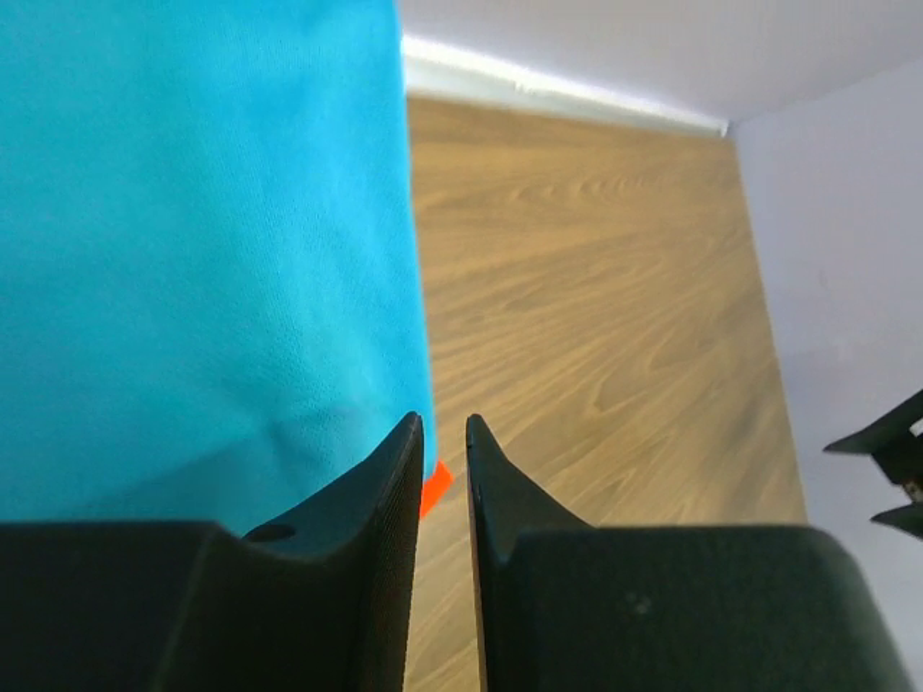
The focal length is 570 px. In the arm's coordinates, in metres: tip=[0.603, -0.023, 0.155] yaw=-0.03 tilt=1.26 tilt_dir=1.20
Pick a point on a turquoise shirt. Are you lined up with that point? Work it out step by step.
Turquoise shirt: pixel (188, 231)
Where the gripper would land if lowered vertically: (335, 436)
Error right in the picture ≈ -0.054 m
Error up in the picture ≈ 0.052 m
Picture right, in the arm's axes = (cos(yaw), sin(yaw)) = (cos(-0.03), sin(-0.03)) = (1.000, -0.030)
Picture up, in the arm's axes = (-sin(yaw), cos(yaw)) = (0.030, 1.000)
Move = error right × picture right + error up × picture up = -0.054 × (1.000, -0.030) + 0.052 × (0.030, 1.000) = (-0.052, 0.054) m
Target = tip + move = (0.603, -0.023) + (-0.052, 0.054) = (0.551, 0.031) m
Distance to move = √((-0.052)² + 0.054²) = 0.075 m
Lined up (within 0.02 m)? 0.075 ≥ 0.02, so no
